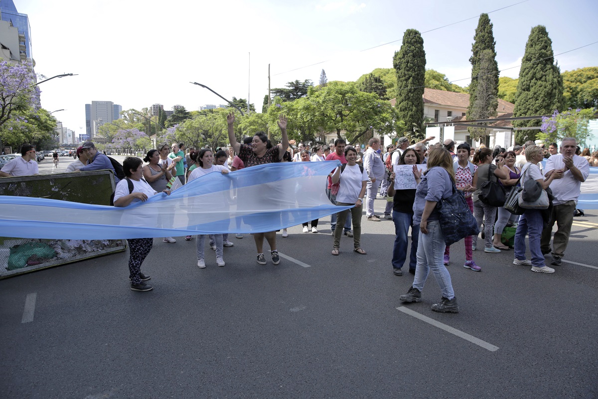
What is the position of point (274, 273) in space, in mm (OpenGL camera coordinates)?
(-359, -1098, -5629)

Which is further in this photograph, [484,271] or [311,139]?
[311,139]

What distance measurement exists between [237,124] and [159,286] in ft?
172

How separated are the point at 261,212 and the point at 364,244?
2.75 m

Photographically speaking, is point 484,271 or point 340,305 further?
point 484,271

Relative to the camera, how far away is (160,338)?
366cm

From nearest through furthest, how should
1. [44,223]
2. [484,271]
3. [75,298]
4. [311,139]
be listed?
[44,223] → [75,298] → [484,271] → [311,139]

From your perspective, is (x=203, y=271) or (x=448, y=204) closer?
(x=448, y=204)

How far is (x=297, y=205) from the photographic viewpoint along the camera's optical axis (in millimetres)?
5734

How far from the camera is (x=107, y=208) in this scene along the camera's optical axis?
438 cm

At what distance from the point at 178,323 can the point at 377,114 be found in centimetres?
3175

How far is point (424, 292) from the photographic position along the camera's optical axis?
4836 mm

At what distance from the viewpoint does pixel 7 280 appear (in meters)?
5.47

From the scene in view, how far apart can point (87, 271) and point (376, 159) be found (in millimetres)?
6488

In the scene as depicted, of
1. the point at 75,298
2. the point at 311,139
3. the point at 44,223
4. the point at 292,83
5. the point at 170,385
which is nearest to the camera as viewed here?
the point at 170,385

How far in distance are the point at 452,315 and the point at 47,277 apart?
557 centimetres

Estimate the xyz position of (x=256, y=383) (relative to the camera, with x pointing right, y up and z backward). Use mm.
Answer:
(-331, -1425, -2943)

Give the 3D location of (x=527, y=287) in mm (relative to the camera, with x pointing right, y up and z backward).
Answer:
(3014, -1160, -5004)

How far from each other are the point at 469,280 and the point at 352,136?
103ft

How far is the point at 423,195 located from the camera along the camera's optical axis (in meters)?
4.38

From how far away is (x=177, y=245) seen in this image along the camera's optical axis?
297 inches

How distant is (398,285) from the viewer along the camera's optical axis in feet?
16.8

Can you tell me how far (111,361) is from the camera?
3.28m
